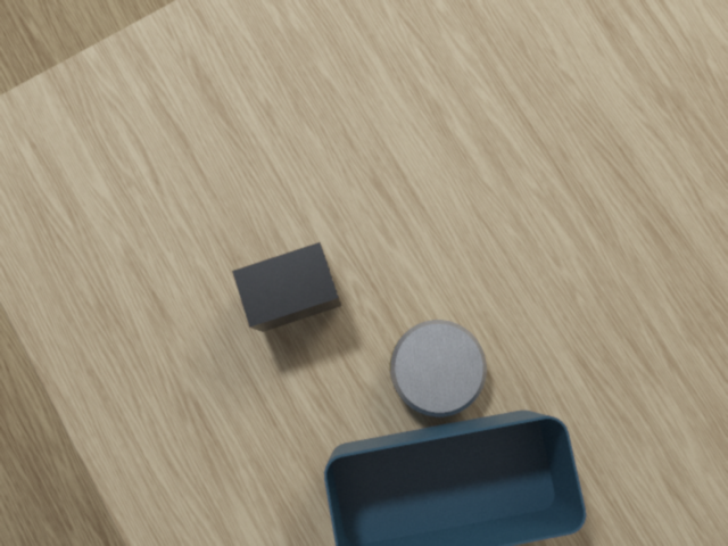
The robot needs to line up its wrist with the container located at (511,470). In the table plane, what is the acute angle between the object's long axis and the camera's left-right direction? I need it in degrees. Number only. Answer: 10
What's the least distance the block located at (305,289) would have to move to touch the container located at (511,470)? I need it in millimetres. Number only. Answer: 120
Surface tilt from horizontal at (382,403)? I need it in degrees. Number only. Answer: 0
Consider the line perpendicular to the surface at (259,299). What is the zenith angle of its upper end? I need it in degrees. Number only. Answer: 0
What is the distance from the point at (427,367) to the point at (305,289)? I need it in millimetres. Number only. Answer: 129
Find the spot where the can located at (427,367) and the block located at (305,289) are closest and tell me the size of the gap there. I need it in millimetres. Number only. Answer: 61
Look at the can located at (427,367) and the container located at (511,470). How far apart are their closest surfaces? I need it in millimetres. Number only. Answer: 9
